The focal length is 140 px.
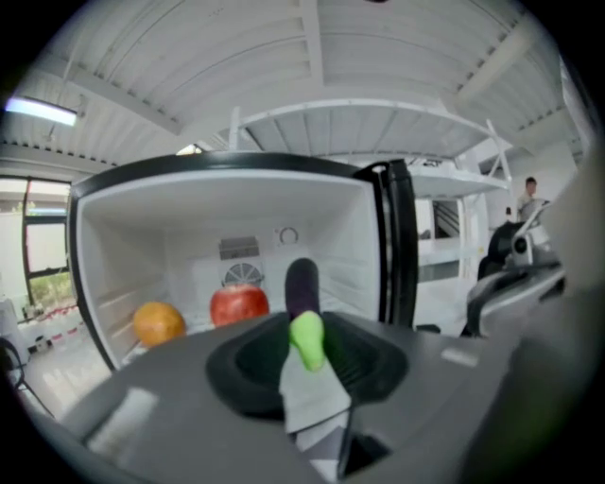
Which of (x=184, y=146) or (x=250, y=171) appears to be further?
(x=184, y=146)

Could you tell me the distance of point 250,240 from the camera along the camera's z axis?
1.043 feet

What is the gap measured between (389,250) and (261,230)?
267 millimetres

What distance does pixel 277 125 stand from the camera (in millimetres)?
721

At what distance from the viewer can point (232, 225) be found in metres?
0.298

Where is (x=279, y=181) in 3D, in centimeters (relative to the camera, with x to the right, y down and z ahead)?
(-2.7, -6.6, 14.4)

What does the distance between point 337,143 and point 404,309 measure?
1.182m

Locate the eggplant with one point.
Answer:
[302,285]

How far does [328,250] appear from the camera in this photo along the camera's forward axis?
287 mm

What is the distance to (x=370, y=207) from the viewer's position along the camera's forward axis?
0.605 feet

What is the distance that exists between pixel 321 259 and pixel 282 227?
0.123 metres

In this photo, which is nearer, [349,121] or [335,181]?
[335,181]

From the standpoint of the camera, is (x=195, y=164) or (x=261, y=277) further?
(x=261, y=277)

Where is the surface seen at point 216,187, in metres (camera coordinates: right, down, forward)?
(-0.093, -0.058, 0.131)

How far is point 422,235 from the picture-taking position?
291.2 cm

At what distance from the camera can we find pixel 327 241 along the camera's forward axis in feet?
0.941

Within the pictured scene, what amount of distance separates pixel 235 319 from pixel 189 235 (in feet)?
0.769
